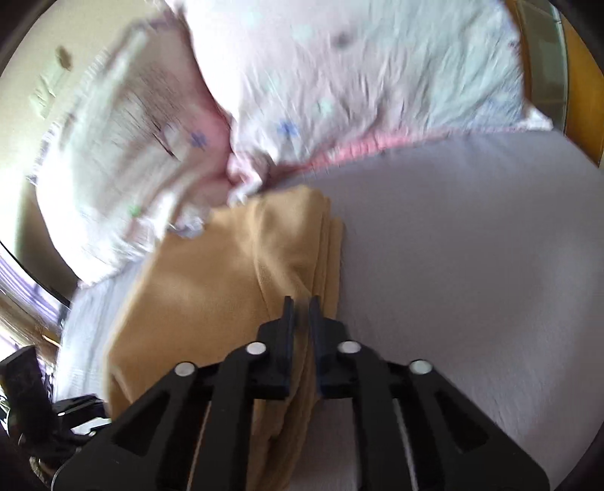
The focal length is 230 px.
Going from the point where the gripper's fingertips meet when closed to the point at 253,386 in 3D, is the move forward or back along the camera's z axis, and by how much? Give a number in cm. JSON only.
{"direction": "back", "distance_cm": 6.4}

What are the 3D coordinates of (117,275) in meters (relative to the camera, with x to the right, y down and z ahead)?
(-0.357, 0.055, 0.344)

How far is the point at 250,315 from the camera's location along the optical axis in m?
0.147

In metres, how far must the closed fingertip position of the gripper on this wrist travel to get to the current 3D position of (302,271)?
0.029

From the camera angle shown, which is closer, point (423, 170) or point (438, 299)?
point (438, 299)

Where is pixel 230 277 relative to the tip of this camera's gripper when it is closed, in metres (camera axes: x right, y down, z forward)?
(-0.056, -0.013, 0.046)

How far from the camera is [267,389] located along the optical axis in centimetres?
6.6

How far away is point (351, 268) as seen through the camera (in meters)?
0.178

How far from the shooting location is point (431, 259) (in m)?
0.154

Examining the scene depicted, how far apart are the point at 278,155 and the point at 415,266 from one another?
189 mm

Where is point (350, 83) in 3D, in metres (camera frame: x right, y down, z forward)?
(0.047, -0.154, 0.174)

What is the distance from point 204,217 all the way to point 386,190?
0.730ft

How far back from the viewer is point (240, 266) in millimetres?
181

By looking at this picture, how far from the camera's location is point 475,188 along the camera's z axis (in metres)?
0.170

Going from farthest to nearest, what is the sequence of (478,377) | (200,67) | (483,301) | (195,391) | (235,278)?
(200,67)
(235,278)
(483,301)
(478,377)
(195,391)

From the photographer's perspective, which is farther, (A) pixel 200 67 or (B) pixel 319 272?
(A) pixel 200 67

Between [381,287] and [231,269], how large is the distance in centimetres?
11.7

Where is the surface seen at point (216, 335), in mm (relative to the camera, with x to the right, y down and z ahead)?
(-57, 61, 143)

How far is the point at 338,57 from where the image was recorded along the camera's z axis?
0.153m

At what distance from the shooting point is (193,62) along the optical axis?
0.657ft

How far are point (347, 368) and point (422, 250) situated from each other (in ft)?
0.411

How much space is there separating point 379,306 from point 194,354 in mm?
133

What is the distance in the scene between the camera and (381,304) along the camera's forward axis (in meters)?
0.151

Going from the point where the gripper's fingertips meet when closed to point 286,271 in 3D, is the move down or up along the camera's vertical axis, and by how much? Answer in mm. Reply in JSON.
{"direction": "up", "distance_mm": 22}

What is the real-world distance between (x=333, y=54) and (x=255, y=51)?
7.4cm

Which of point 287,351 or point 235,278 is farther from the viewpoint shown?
point 235,278

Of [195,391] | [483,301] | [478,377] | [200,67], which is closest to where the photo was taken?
[195,391]
